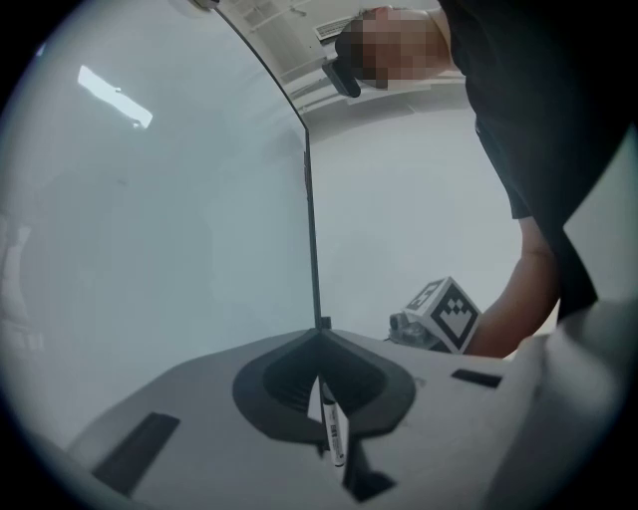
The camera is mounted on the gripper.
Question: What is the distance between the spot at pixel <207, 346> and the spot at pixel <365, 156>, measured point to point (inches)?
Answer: Approximately 53.0 in.

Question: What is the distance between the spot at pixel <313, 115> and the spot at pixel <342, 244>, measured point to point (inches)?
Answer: Approximately 67.2 in.

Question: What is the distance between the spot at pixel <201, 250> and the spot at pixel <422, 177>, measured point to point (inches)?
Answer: Approximately 45.0 in.

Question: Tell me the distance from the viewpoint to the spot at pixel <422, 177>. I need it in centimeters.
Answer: Approximately 79.9 cm.

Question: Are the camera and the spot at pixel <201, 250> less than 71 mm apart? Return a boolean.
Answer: False

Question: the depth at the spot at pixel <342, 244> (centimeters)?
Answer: Approximately 89.5 cm.

